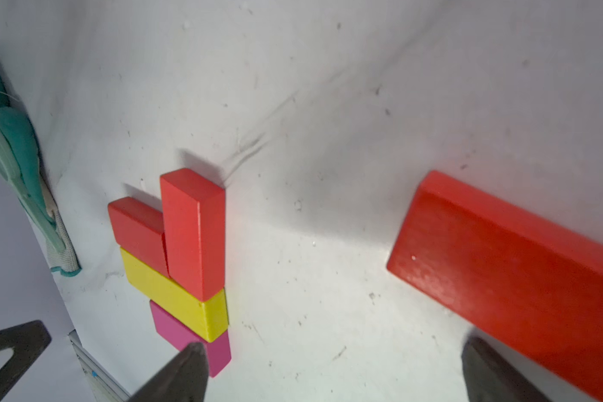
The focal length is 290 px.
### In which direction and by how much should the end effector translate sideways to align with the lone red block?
right 4.9 centimeters

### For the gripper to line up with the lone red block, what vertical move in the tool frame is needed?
up 4.0 centimeters

